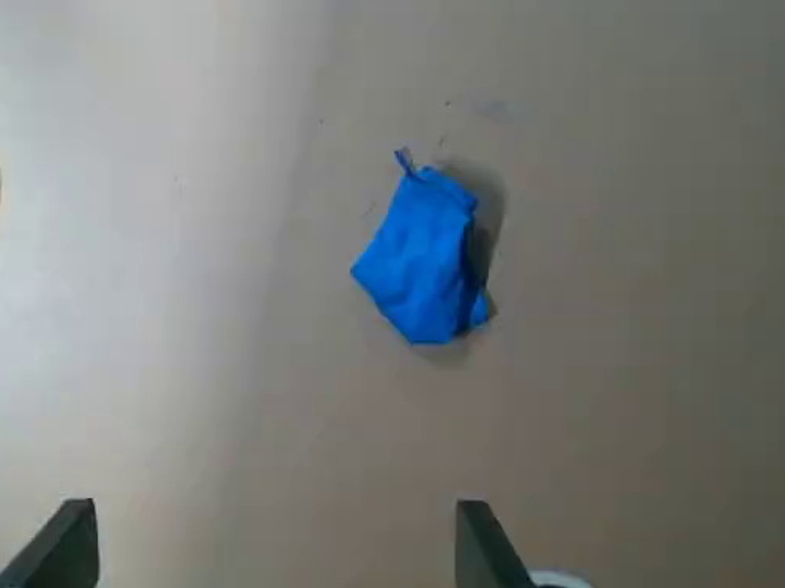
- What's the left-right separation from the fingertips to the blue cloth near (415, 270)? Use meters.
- Right by 0.103 m.
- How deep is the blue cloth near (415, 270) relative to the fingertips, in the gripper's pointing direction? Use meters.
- 0.433 m.
